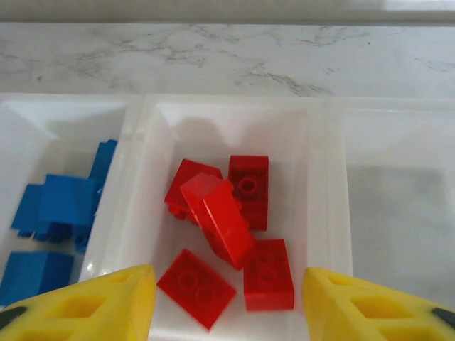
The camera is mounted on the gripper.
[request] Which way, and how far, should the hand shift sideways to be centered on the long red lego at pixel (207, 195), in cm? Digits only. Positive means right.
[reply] -1.4
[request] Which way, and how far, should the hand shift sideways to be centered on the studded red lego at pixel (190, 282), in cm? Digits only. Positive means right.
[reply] -2.7
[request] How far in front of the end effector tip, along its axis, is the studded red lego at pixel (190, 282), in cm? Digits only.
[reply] 7.4
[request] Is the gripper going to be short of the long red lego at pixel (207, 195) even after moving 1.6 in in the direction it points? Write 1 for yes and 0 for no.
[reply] 1
